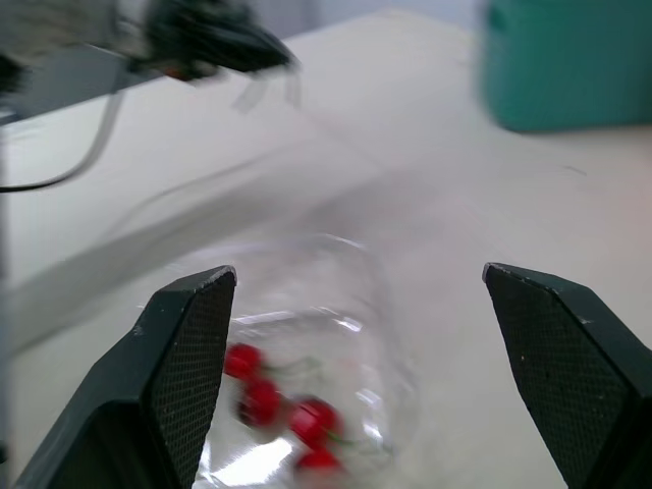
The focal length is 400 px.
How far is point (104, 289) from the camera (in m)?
0.356
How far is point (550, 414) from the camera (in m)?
0.074
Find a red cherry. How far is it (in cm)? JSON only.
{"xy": [242, 361], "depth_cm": 26.5}
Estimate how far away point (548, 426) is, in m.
0.075
